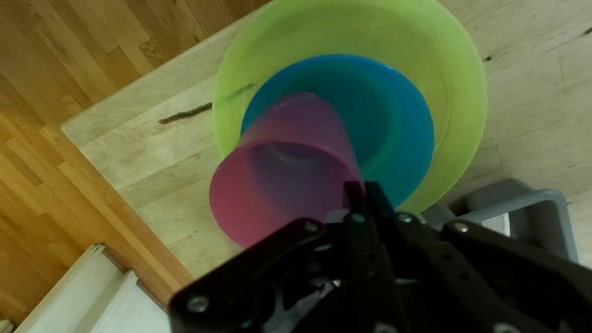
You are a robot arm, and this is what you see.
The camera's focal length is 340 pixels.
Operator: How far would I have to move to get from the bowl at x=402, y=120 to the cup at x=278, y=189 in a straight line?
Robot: approx 9.6 centimetres
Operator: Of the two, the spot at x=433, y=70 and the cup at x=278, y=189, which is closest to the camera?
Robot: Closer: the cup at x=278, y=189
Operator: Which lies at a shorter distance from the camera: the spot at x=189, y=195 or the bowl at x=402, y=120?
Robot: The nearer one is the bowl at x=402, y=120.
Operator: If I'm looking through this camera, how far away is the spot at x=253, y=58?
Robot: 22.9 centimetres.
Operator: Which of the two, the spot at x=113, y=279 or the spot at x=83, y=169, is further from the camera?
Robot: The spot at x=113, y=279 lies farther out.
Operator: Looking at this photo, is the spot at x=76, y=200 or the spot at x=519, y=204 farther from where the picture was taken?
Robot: The spot at x=76, y=200, I'd say.
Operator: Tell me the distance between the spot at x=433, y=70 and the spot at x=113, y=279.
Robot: Just about 181.5 centimetres.
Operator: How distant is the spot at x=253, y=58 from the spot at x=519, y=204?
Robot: ~20.3 centimetres
